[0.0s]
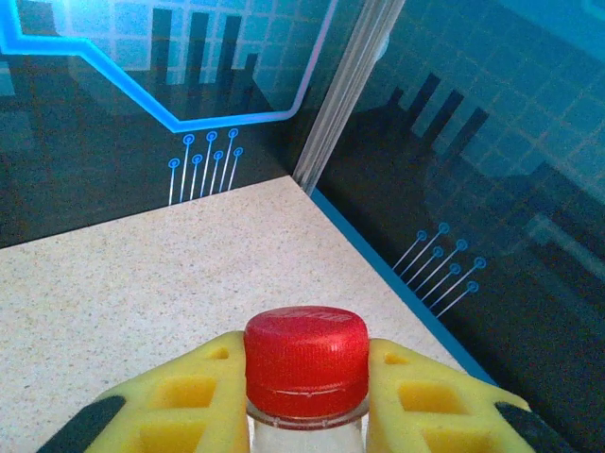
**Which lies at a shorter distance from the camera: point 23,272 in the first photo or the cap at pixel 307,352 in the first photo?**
The cap at pixel 307,352 in the first photo is nearer the lens.

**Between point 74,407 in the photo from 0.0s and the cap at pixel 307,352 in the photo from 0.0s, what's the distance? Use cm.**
Straight line: 40.7 cm.

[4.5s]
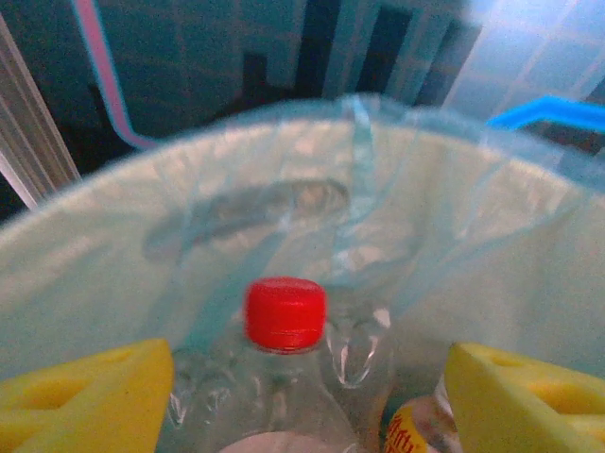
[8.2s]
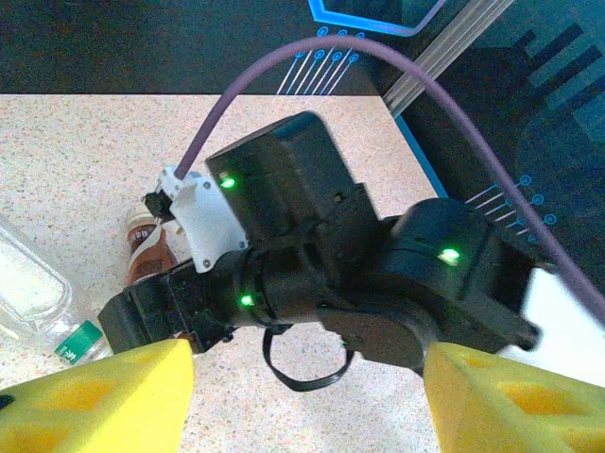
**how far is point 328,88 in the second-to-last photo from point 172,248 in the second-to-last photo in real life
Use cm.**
About 17.5 cm, straight-line.

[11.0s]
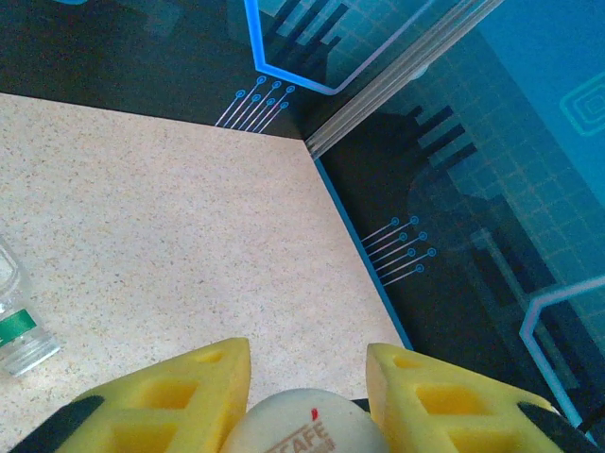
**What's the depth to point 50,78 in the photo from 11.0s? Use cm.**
I'd estimate 44.8 cm.

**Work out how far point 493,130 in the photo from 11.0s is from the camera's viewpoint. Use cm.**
Roughly 64.9 cm.

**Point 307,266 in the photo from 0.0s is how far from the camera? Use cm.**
I'd estimate 59.7 cm.

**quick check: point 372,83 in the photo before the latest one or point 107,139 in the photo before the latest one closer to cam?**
Point 107,139 in the photo before the latest one, it seems.

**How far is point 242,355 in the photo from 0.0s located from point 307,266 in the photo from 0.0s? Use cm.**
I'd say 51.9 cm.

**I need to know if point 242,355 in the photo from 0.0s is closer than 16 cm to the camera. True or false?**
True

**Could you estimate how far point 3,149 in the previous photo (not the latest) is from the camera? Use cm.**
Estimated at 37.2 cm.

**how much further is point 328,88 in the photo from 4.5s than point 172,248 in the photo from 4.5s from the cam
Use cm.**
12.0 cm more distance.

